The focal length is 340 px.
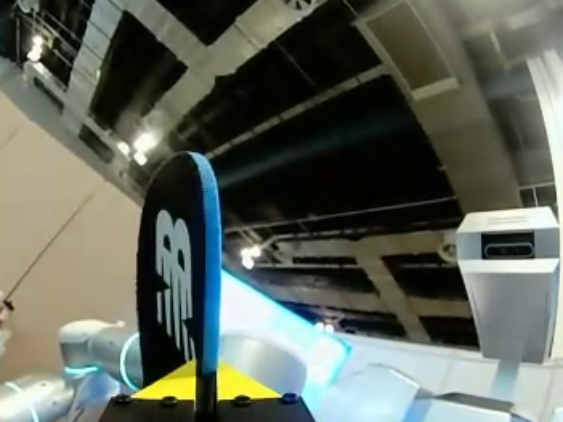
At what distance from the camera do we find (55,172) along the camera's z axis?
1.837 m

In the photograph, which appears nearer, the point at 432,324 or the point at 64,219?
the point at 64,219

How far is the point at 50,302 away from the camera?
158.4 cm

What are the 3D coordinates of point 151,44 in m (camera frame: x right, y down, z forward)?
(-2.193, -3.085, 5.300)

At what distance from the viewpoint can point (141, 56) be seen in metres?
5.521

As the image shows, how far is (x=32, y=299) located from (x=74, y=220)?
1.847ft

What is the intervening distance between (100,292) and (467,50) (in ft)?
15.724

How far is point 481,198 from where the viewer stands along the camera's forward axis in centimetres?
468.9

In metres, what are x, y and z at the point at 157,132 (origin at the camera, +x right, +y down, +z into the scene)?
(-2.545, -1.697, 6.690)

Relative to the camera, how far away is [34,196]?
5.603 feet

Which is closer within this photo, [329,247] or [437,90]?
[437,90]

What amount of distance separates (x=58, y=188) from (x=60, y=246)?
389mm

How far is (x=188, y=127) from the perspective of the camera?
6.341 metres

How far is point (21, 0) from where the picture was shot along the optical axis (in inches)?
191.82

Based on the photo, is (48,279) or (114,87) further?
(114,87)

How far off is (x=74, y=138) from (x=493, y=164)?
8.403 m

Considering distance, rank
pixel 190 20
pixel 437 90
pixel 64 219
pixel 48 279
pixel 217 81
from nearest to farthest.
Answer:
1. pixel 48 279
2. pixel 64 219
3. pixel 437 90
4. pixel 190 20
5. pixel 217 81

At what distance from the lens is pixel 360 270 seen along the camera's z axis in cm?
679.7

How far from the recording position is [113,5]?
4.822 meters

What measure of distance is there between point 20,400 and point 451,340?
782.0cm

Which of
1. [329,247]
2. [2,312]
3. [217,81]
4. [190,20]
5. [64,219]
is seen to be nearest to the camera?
[2,312]

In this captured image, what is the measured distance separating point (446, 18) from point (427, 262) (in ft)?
13.403

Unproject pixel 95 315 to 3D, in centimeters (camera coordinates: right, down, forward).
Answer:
(-108.3, 62.1, 172.0)
